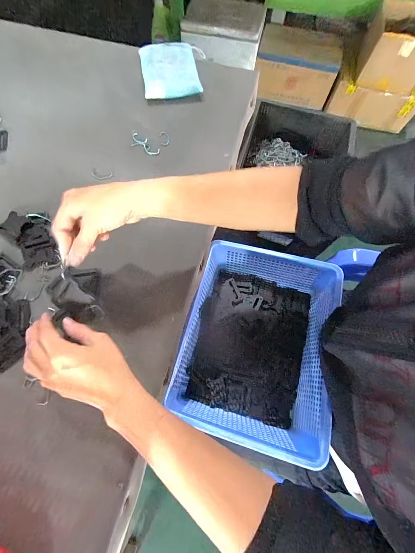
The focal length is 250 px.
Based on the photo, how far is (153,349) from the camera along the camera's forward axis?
0.35 m

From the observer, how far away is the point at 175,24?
1276mm

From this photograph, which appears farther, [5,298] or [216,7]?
[216,7]

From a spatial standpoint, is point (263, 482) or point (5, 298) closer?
point (263, 482)

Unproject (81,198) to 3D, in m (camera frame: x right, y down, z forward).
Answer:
(-0.142, -0.088, 0.282)

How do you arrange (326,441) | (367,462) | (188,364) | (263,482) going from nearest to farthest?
(367,462), (263,482), (326,441), (188,364)

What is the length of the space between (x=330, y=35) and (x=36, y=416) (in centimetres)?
221.3

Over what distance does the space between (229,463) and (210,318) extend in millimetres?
242

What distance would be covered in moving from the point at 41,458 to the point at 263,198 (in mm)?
412

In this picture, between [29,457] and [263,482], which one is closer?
[263,482]

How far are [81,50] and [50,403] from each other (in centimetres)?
76.5

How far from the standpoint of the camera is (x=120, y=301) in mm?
371

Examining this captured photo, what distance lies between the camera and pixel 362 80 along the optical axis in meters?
1.33

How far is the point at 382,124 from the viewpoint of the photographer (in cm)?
151.4

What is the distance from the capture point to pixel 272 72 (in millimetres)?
1342

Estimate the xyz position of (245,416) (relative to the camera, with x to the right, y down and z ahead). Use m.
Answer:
(0.066, 0.242, 0.433)

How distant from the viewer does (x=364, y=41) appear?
1.34 metres

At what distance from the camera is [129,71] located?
60.1 centimetres

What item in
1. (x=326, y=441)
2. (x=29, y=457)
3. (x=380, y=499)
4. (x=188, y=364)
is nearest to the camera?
(x=380, y=499)

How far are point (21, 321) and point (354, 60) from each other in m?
1.90

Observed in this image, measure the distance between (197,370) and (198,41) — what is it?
1.62m

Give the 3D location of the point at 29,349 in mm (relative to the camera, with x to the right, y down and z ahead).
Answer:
(-199, 81, 281)

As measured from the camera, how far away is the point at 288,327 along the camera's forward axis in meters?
0.48
